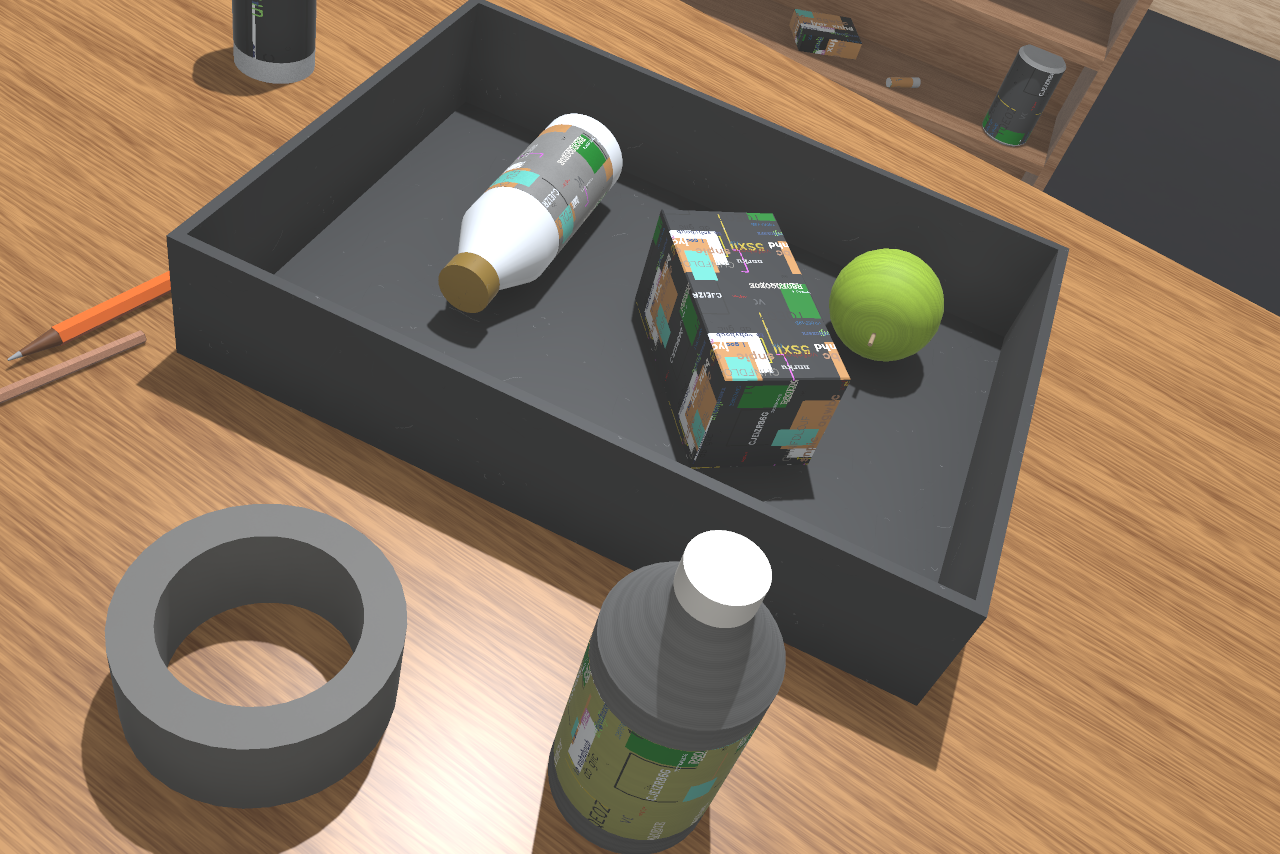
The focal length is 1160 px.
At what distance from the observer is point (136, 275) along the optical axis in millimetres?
613

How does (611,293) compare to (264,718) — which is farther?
(611,293)

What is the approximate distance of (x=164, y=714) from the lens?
1.340ft

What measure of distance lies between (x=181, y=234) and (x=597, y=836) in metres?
0.324

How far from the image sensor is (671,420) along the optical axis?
0.626 meters

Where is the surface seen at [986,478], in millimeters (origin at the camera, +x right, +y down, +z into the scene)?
(175, 26, 589)

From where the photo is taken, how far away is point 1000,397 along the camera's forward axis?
0.656m

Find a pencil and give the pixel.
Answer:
[98, 315]

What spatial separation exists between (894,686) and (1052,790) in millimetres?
83

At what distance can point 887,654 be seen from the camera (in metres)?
0.525

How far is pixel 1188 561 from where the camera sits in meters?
0.646

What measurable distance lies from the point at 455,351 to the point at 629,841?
0.281 metres

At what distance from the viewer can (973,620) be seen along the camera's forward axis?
0.491 metres

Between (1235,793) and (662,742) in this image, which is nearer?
(662,742)

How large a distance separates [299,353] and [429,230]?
0.540ft

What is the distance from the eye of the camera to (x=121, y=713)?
1.419 feet

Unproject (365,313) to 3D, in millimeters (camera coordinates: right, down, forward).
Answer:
(-148, -61, 628)
